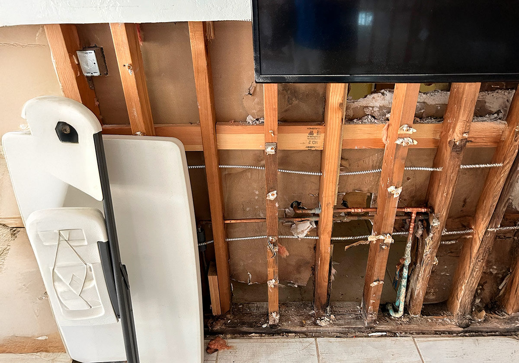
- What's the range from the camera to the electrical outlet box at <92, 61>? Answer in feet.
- 4.9 feet.
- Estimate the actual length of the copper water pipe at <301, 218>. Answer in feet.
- 3.0 feet.
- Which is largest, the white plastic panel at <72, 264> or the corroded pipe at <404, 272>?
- The corroded pipe.
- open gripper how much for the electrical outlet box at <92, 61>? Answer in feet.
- 0.3 feet.
